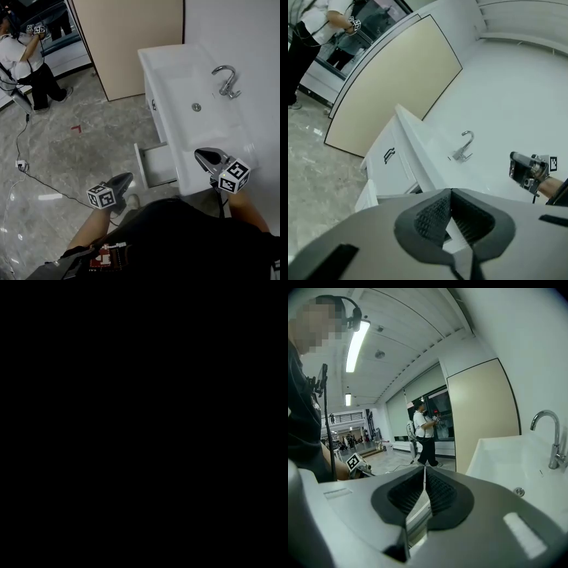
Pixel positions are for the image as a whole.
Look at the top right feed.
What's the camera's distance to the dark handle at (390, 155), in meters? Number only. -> 0.692
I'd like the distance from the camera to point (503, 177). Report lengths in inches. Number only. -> 21.9
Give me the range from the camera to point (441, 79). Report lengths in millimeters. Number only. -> 1240
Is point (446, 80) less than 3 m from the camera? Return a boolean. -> true
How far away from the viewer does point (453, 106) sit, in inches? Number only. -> 44.3
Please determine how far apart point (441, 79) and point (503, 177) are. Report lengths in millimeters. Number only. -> 1362
